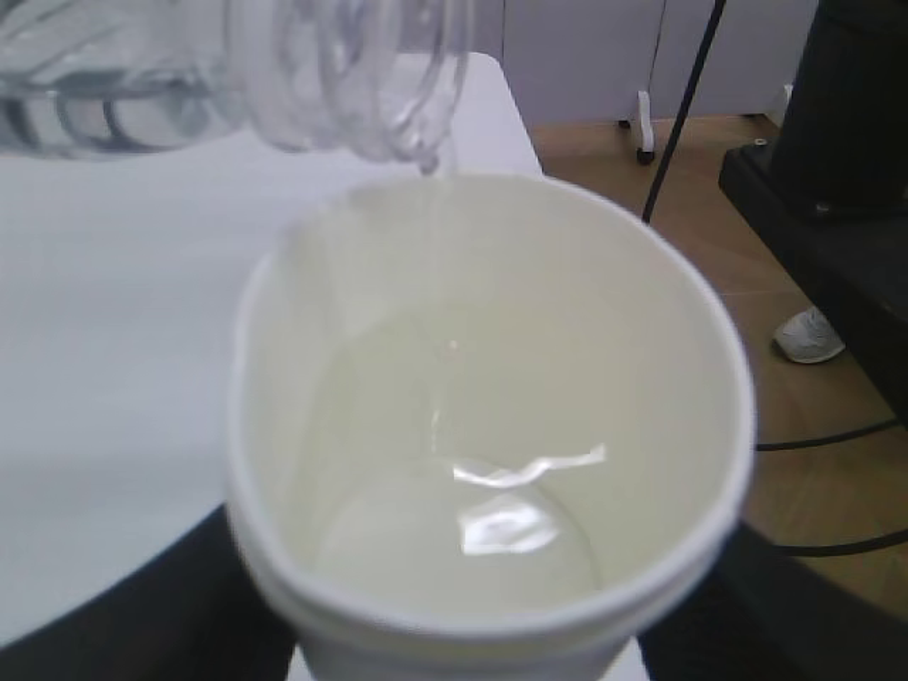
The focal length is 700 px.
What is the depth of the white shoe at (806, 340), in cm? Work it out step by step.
Actual span: about 10.6 cm
Endpoints: (791, 318), (822, 362)
Span in pixels = sqrt((822 - 791)^2 + (362 - 318)^2) = 54 px
Depth = focal length * actual span / span in pixels = 700 * 10.6 / 54 = 137.4 cm
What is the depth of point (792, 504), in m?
1.21
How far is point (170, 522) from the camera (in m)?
0.27
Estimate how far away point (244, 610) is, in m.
0.09
